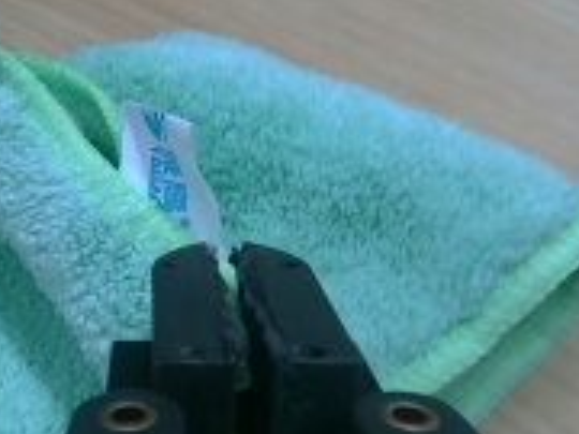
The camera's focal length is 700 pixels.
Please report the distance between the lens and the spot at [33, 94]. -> Roughly 134 mm
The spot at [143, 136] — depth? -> Roughly 123 mm
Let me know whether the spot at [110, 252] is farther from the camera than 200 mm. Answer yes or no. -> No
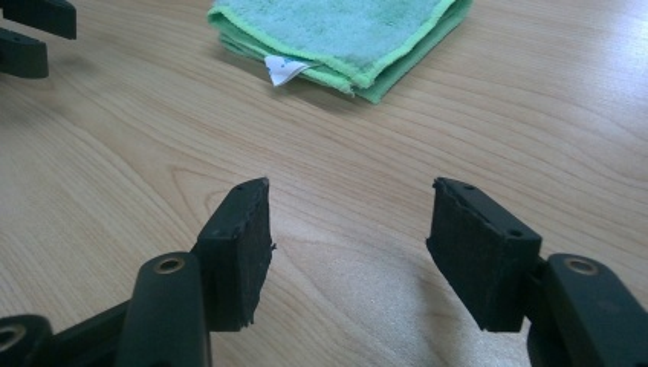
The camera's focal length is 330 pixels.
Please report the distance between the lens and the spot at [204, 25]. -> Roughly 260 mm
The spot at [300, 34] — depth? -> Roughly 195 mm
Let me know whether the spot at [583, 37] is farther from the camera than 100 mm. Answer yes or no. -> Yes
